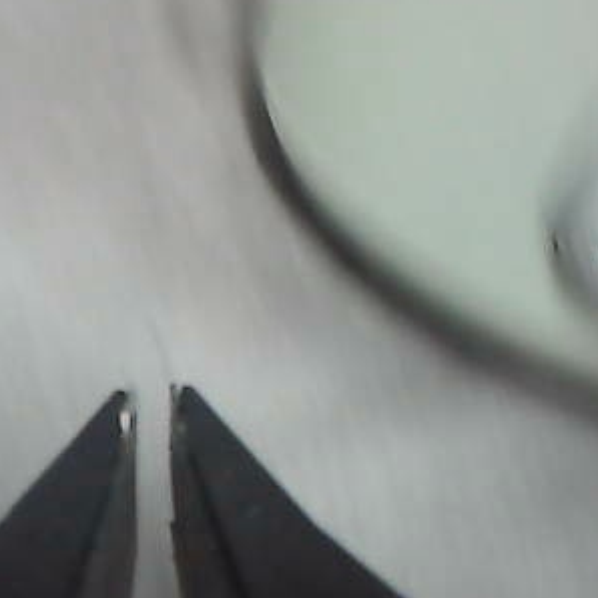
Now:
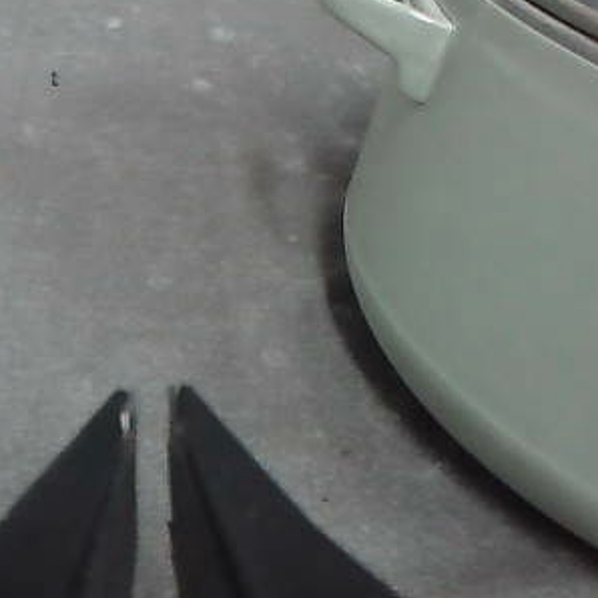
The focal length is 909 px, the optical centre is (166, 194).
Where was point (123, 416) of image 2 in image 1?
on the gripper
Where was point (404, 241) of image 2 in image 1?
[316, 66]
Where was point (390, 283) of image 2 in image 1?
[306, 111]
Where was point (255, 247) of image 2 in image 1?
[179, 89]
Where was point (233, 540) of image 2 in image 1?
on the gripper
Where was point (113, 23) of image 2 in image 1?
out of view
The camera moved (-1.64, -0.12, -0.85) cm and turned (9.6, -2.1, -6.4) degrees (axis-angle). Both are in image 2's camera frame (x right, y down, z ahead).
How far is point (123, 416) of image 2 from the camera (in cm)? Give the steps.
In image 1: it moves with the camera, so can't triangulate
Estimated depth ~ 11.9 cm
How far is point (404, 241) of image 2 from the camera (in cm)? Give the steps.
In image 1: (316, 66)
Lens distortion: small
Corrected for the turn = (316, 66) rotated by (-9.6, 2.1, 6.4) degrees = (354, 238)
Disparity in x = 354 - 404 = -50 px
Pixels from centre = 354 - 166 = 188 px
Depth = (focal length * move right - pixels from centre * move ahead) / disparity = (909 * (-1.64) - 188 * (-0.85)) / (-50) = (-1490.76 - (-159.8)) / (-50) = -1330.96 / (-50) = 26.6 cm
